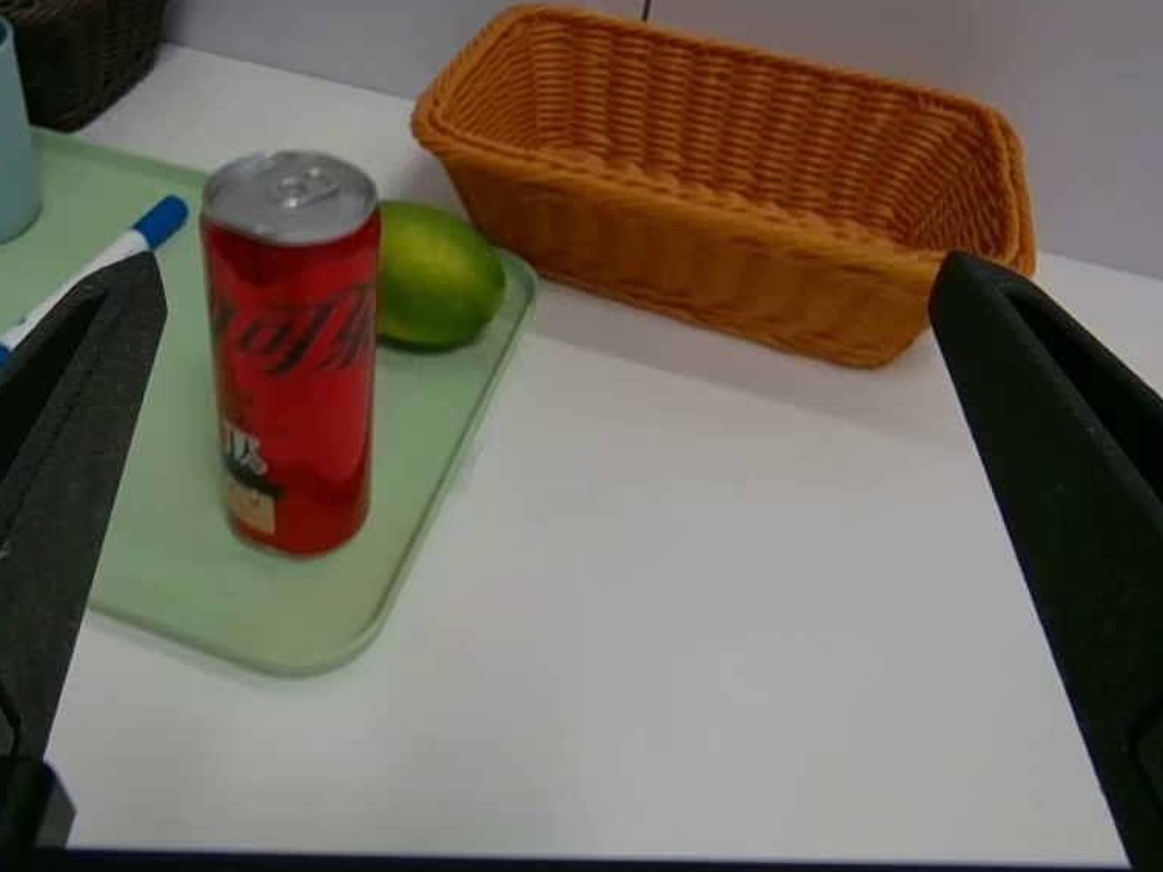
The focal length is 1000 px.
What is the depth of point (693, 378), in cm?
48.4
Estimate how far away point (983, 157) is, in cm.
51.5
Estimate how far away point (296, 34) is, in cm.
68.2
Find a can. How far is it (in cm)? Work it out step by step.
Location: (287, 352)
Edge pixels: (214, 354), (375, 354)
Apparent size = 375 - 214 = 161 px
Actual size ≈ 5.2 cm
Distance = focal length · actual size / apparent size = 1000 · 5.2 / 161 = 32.3 cm
